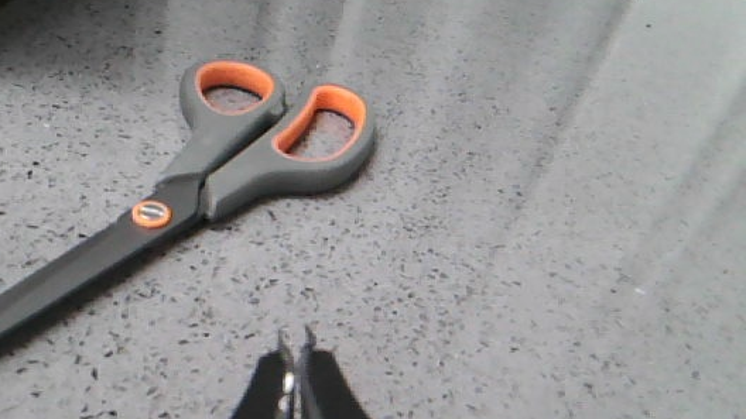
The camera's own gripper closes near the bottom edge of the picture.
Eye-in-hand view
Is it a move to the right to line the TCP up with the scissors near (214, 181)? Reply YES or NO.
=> NO
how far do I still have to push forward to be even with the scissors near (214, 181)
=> 12.5 cm.
